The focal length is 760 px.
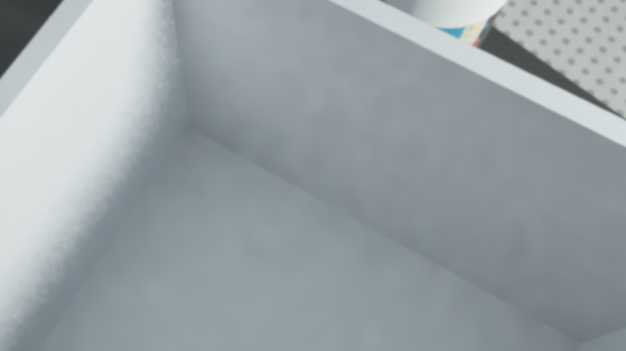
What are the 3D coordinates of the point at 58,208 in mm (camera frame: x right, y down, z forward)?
(-124, 16, 362)

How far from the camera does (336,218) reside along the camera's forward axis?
494 millimetres

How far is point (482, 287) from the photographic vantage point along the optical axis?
0.485 metres

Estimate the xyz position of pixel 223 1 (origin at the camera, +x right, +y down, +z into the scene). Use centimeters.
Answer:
(-4.0, -7.9, 33.8)

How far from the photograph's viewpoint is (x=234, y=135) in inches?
18.72

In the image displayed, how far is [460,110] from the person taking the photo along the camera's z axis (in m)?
0.319

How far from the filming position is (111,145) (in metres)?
0.386

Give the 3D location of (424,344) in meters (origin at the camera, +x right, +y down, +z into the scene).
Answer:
(0.067, 0.103, 0.471)

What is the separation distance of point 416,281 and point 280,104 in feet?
0.511

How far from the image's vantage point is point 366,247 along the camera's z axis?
0.489 meters

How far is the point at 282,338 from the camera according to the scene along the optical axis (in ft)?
1.522

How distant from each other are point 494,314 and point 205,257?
18.2 centimetres

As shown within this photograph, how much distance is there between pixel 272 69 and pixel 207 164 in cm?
14.3

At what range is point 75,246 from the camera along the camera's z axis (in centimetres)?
41.3

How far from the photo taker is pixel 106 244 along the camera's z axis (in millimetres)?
465
